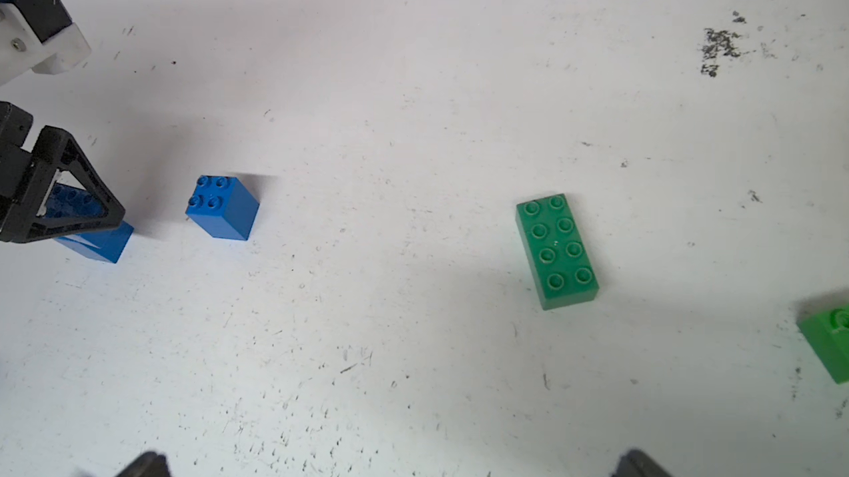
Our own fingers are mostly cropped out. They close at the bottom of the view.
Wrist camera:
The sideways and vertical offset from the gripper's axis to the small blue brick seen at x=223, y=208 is 0.124 meters left and 0.051 meters down.
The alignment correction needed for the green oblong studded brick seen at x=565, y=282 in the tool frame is 0.102 meters right and 0.064 meters down.
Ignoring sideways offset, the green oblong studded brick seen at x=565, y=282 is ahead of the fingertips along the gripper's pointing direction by 0.162 meters.
